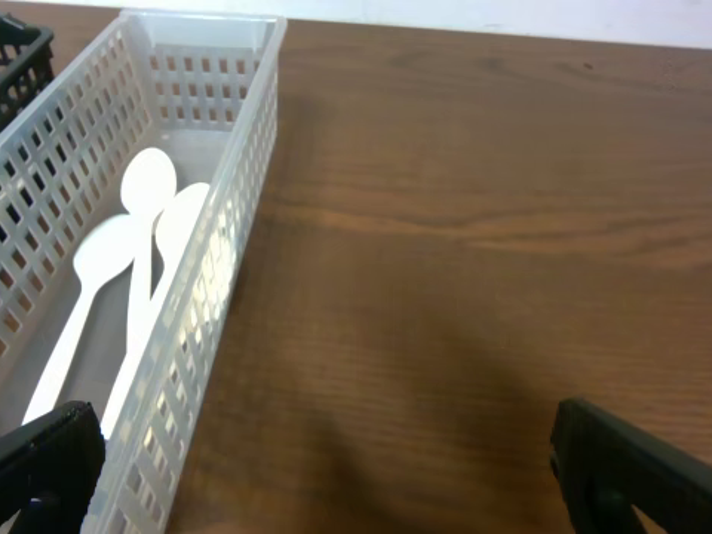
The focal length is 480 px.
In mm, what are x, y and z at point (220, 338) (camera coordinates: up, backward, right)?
(-40, -261, -75)

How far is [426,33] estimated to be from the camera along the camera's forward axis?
55.1 cm

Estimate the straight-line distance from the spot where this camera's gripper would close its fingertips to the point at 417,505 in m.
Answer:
0.14

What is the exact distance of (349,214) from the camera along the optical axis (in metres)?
0.34

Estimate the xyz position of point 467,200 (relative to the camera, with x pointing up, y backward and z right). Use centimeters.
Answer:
(4.8, -35.4, 8.0)

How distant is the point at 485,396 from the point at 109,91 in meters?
0.31

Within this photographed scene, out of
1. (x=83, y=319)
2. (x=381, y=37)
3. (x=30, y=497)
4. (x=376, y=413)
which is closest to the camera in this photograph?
(x=30, y=497)

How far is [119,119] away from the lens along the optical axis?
335 mm

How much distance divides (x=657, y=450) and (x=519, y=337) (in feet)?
0.67

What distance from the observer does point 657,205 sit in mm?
362

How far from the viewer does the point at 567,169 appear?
386mm

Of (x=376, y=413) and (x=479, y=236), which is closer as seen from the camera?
(x=376, y=413)

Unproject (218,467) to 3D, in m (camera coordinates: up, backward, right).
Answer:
(-0.092, -0.214, -0.063)

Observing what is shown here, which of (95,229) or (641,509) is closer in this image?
(641,509)

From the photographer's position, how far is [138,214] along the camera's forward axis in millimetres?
315

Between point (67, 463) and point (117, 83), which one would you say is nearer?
point (67, 463)

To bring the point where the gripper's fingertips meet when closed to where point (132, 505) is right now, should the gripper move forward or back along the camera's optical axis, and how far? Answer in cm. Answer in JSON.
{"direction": "forward", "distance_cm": 5.6}

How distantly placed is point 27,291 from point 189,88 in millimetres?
199

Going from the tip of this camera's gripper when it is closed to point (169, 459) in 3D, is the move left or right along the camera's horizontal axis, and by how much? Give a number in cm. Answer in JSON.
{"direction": "left", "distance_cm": 6.7}

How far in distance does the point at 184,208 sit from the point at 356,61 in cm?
27.5

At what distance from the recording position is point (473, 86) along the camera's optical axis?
46.8 centimetres

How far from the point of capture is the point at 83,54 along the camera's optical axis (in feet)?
0.97

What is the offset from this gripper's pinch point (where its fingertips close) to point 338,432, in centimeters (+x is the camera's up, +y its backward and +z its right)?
(-4.5, -13.6, -0.1)

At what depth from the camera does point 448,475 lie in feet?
0.73

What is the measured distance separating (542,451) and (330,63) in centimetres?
40.7

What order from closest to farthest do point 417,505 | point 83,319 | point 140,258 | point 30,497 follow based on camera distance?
point 30,497 → point 417,505 → point 83,319 → point 140,258
